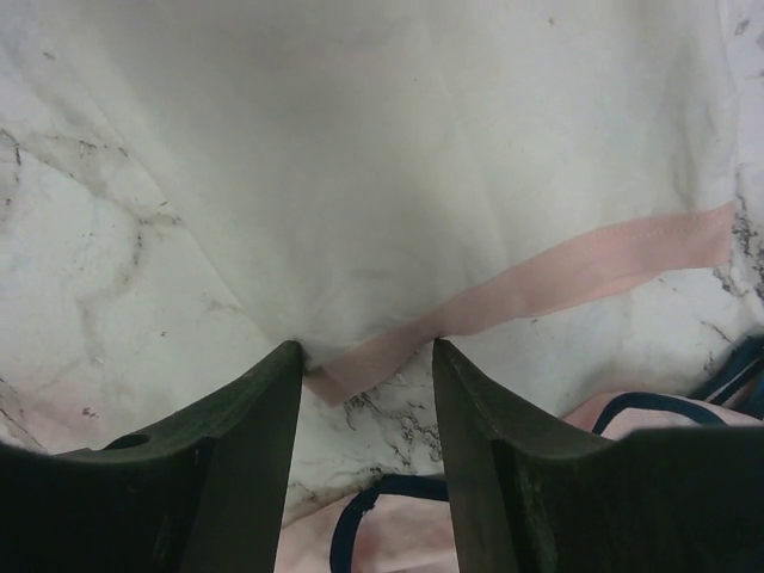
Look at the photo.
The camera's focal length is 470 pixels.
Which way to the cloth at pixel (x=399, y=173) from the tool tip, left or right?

Right

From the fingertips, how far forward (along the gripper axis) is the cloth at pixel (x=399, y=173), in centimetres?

4 cm

